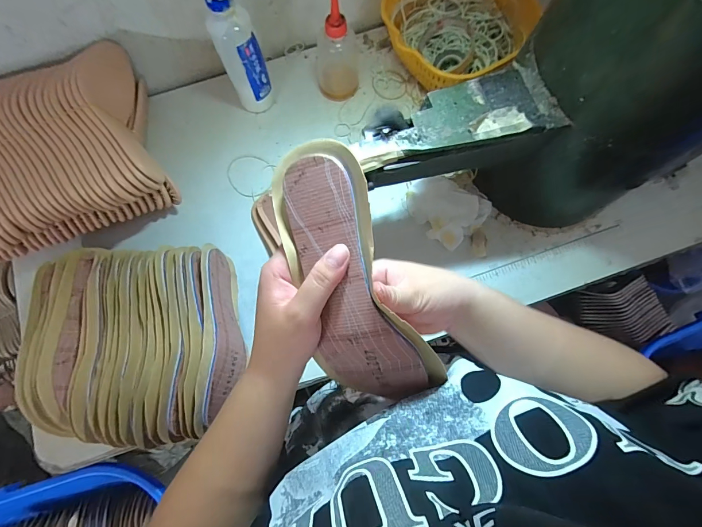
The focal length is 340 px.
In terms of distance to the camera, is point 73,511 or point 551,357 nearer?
point 551,357

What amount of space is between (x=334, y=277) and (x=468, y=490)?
160 mm

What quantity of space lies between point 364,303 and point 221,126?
1.460 ft

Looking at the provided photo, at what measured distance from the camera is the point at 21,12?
0.415m

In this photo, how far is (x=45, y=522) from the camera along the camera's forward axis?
45.4 cm

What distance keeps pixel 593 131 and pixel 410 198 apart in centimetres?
23.1

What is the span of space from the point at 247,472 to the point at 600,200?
0.529 m

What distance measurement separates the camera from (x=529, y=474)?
19.6 centimetres

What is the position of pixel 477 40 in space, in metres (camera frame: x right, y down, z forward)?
(0.183, -0.321, 0.513)

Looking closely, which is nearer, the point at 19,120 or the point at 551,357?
the point at 551,357

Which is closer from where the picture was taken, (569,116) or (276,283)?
(276,283)

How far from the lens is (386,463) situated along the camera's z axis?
22.3 centimetres

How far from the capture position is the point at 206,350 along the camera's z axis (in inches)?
15.31

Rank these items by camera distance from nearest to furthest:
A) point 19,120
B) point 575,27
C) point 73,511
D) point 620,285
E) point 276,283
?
point 276,283 → point 575,27 → point 19,120 → point 73,511 → point 620,285

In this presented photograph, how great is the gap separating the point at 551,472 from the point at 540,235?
387 mm

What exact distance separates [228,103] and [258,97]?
64mm

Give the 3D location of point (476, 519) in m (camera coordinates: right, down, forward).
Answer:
(0.069, 0.141, 0.184)

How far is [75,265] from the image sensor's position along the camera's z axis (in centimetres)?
45.0

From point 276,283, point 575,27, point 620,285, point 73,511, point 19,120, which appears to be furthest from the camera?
point 620,285

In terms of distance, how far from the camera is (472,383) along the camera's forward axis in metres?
0.266

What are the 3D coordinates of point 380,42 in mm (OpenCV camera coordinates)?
(49, -367, 588)

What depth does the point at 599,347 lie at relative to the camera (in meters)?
0.322

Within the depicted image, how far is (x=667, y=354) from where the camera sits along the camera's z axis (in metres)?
0.797
